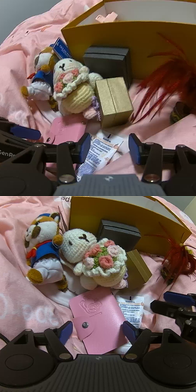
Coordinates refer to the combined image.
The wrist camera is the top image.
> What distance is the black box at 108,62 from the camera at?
22.1 cm
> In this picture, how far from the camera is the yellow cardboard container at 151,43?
20.2 cm
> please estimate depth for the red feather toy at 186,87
13.9 cm
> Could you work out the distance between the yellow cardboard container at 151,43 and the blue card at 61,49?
17.6 cm
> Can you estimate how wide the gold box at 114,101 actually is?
4.3 cm
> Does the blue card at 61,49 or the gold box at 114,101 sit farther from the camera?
The blue card
